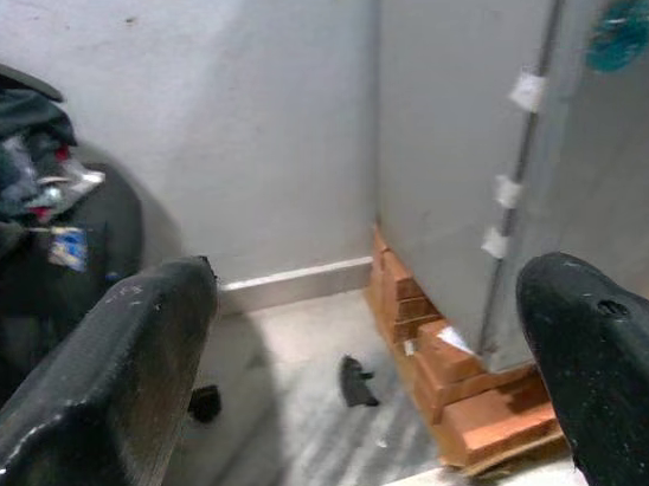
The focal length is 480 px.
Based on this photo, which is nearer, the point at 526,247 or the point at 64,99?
the point at 526,247

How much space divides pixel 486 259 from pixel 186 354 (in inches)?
24.19

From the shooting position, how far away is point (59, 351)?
0.216ft

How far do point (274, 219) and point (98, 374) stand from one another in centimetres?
98.4

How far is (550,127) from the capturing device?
0.498 m

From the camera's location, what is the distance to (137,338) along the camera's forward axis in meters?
0.066

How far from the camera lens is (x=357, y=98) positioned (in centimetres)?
92.9

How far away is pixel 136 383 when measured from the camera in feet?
0.215

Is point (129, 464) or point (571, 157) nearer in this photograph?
point (129, 464)

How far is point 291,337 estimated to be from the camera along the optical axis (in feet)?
3.573

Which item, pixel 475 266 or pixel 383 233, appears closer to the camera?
pixel 475 266

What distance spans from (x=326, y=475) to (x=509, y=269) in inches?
19.66

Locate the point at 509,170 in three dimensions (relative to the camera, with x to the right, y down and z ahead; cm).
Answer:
(21.6, -8.4, 55.9)

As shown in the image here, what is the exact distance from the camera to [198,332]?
0.092 metres

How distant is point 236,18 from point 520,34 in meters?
0.499

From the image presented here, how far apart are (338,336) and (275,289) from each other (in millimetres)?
187

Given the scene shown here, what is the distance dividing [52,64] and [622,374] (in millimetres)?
912

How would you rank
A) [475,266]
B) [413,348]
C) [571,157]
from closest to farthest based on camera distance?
[571,157], [475,266], [413,348]

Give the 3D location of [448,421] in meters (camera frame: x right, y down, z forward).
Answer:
(0.222, 0.322, 0.854)

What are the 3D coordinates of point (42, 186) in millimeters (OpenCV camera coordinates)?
(-376, -76, 650)

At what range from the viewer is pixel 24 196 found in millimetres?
621

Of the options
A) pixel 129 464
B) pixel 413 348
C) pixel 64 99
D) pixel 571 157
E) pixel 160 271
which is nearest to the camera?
pixel 129 464

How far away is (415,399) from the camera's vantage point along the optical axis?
0.943 m
